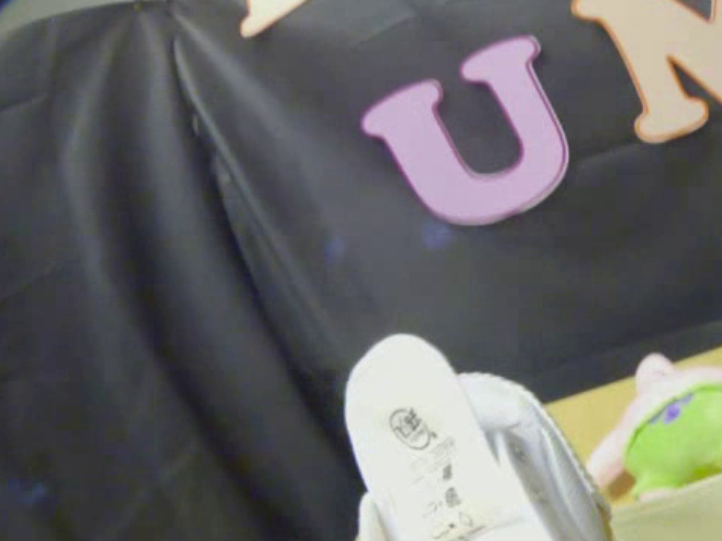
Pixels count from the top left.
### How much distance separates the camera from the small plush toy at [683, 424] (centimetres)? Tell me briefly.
34.0 centimetres or so.

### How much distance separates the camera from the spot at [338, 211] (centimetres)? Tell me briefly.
95.1 centimetres or so.

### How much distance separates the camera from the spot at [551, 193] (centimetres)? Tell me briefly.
76.6 centimetres or so.

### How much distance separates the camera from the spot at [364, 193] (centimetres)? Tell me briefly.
91.9 centimetres or so.

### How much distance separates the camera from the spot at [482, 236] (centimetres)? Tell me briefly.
83.6 centimetres or so.

